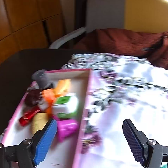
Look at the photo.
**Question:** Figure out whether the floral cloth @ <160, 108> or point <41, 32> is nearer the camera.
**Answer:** Should be the floral cloth @ <160, 108>.

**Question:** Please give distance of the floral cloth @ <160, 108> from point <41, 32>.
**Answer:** Close to 1.29 m.

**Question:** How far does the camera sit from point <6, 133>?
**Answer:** 0.20 m from the camera.

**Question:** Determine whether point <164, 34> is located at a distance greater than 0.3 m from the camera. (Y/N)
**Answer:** Y

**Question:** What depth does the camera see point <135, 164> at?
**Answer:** Roughly 0.14 m.

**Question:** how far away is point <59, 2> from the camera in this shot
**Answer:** Depth: 1.13 m.

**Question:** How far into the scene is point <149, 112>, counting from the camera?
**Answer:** Approximately 0.22 m.

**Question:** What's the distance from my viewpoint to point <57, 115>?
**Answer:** Maybe 0.21 m.

